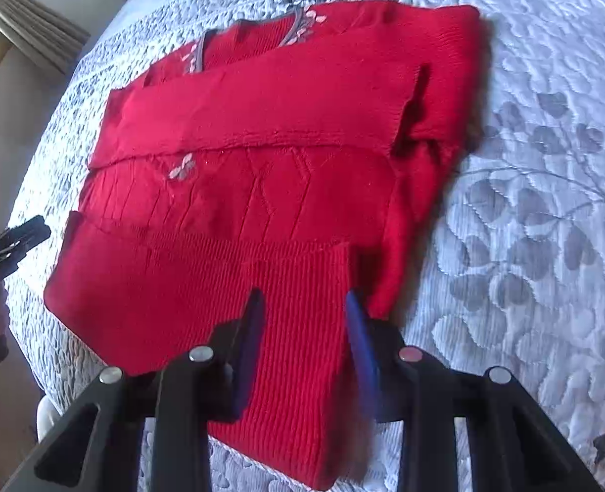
### What's the camera's distance to the surface at (67, 372)?
A. 28.0 cm
B. 17.2 cm
C. 10.5 cm
D. 6.4 cm
A

### Camera distance of the sweater at (278, 137)?
A. 22.9 cm
B. 11.3 cm
A

### Which sits further from the lens, the surface at (279, 206) or the surface at (91, 66)?
A. the surface at (91, 66)
B. the surface at (279, 206)
A

### Distance between the sweater at (278, 137) and the surface at (524, 369) please
A. 23.1 cm
B. 5.4 cm
C. 14.3 cm
D. 8.8 cm
A

### Out of the surface at (461, 101) and the surface at (524, 369), which one is the farther away?
A. the surface at (461, 101)
B. the surface at (524, 369)
A

